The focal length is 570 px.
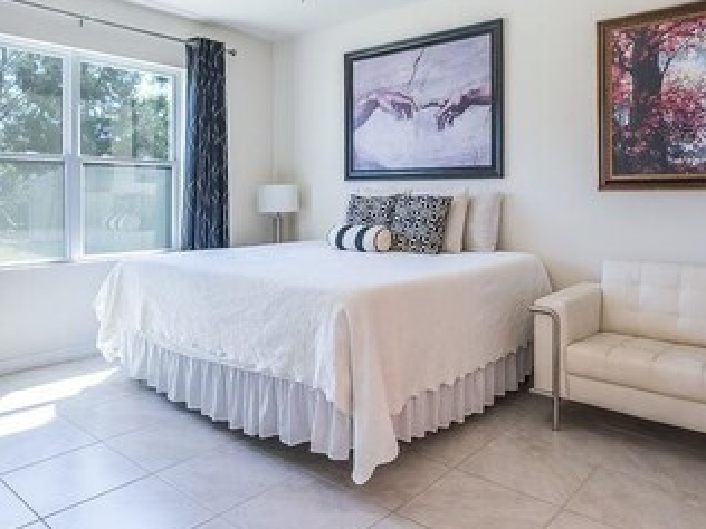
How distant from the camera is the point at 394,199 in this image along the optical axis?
13.2 ft

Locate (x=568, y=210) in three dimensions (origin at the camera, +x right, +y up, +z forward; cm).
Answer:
(131, 36, 357)

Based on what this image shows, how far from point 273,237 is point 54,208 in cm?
192

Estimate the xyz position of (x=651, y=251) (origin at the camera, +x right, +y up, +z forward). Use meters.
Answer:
(1.65, 0.10, 3.30)

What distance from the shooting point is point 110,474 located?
243cm

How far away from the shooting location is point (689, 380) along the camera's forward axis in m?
2.56

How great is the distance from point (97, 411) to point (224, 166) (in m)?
2.22

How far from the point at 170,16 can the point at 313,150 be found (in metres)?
1.60

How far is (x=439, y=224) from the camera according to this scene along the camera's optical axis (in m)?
3.73

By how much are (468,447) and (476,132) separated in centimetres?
207

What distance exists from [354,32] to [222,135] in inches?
53.9

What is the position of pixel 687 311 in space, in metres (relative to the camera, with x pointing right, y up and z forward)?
(1.64, -0.21, 2.97)

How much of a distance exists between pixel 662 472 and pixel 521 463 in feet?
1.83

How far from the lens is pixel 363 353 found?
2251mm

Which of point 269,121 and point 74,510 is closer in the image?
point 74,510

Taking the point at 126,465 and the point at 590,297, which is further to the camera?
the point at 590,297

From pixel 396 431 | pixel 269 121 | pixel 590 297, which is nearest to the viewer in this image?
pixel 396 431

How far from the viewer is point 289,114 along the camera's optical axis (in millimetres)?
5050

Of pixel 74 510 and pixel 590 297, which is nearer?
pixel 74 510

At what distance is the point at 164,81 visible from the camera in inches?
170

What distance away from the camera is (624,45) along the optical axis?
3.19 m

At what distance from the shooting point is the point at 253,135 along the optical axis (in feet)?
16.2

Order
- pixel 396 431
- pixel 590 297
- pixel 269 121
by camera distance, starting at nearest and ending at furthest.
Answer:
pixel 396 431, pixel 590 297, pixel 269 121
